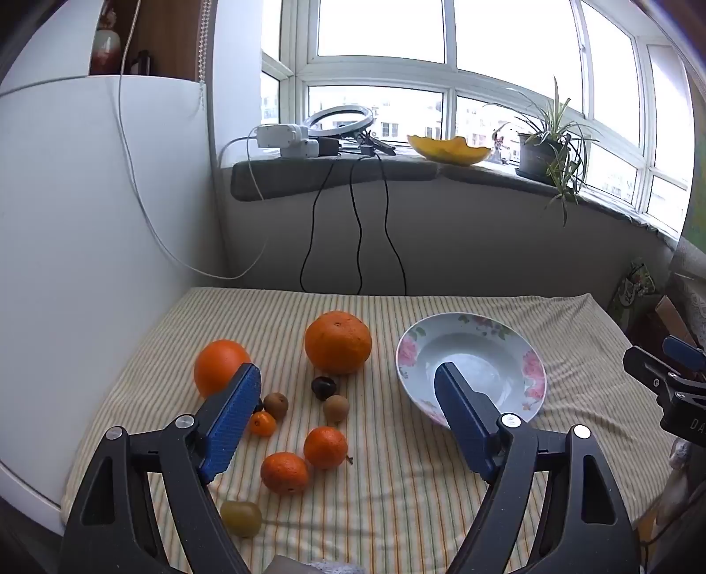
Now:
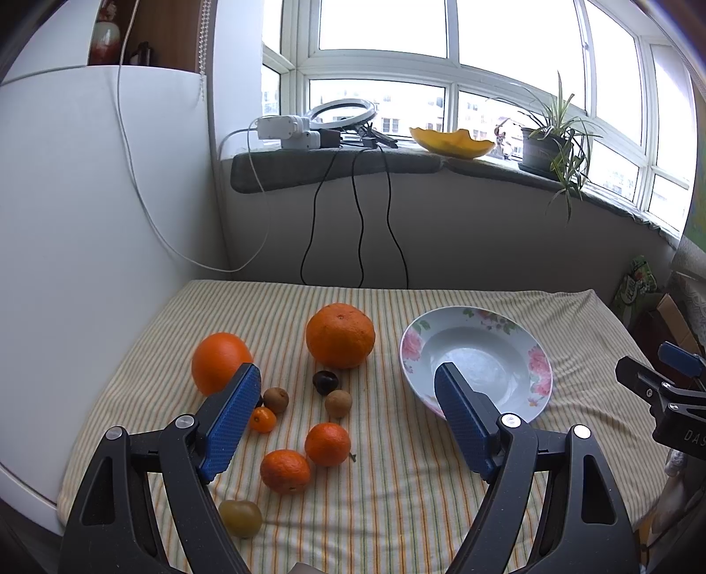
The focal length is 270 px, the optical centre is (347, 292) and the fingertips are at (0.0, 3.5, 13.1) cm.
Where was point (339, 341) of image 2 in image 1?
[336, 348]
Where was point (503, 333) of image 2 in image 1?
[498, 339]
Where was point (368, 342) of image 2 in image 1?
[365, 348]
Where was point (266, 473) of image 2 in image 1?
[266, 474]
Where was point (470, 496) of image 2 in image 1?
[463, 498]
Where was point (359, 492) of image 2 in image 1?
[356, 493]
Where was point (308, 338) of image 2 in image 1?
[307, 345]
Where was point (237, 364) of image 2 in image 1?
[237, 366]
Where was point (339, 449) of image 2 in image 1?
[336, 452]
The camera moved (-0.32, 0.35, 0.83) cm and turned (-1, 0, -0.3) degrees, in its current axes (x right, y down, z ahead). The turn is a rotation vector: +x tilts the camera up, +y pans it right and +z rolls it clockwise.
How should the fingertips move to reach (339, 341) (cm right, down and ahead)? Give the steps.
In image 1: (336, 348)
Lens distortion: small
With the camera's turn undone = (336, 348) rotated by (1, 0, 0.3) degrees = (336, 343)
Parallax in x = 336 - 339 = -3 px, too small to triangulate
Depth ≈ 26.1 cm
Right of the camera = (x - centre x) × depth / focal length = (339 - 347) × 26.1 / 270 = -0.8 cm
Down from the camera = (y - centre y) × depth / focal length = (341 - 292) × 26.1 / 270 = 4.7 cm
Offset = (right, down, depth) - fingertips = (-0.8, 4.7, 26.1) - (0.0, 3.5, 13.1) = (-0.8, 1.2, 13.0) cm
Between the fingers? no
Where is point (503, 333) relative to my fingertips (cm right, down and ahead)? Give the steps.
In image 1: (498, 339)
Lens distortion: too large to triangulate
Depth ≈ 29.6 cm
Right of the camera ≈ 19.7 cm
Down from the camera ≈ 5.2 cm
Offset = (right, down, depth) - fingertips = (19.7, 5.2, 29.6) - (0.0, 3.5, 13.1) = (19.7, 1.7, 16.5) cm
Between the fingers? no
